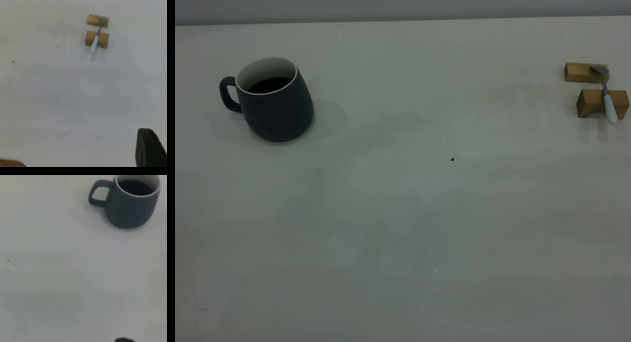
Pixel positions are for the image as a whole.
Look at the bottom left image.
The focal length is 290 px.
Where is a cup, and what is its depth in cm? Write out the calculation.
Position in the image: (130, 206)
Edges: (88, 201), (156, 201)
Span in the image = 156 - 88 = 68 px
Actual span ~ 13.3 cm
Distance = focal length * actual span / span in the image = 290 * 13.3 / 68 = 56.7 cm
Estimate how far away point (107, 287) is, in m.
0.529
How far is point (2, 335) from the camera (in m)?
0.492
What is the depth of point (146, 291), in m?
0.524
